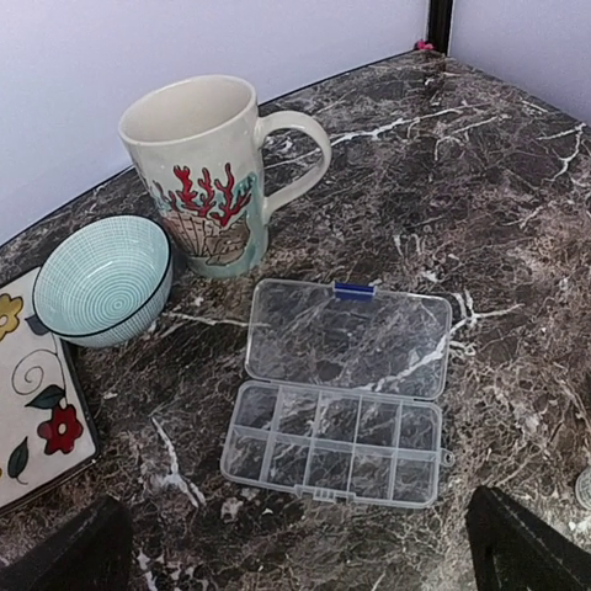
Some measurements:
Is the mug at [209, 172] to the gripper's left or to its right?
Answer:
left
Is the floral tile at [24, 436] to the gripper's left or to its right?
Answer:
left
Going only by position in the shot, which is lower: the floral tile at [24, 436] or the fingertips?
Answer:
In the shot, the fingertips appear lower than the floral tile at [24, 436].
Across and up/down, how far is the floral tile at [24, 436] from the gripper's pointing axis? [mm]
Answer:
It's 199 millimeters left and 110 millimeters down.
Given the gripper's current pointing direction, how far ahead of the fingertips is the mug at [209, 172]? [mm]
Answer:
Still 192 millimeters.
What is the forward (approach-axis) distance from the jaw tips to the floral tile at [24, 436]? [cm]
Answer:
12.9 centimeters more.
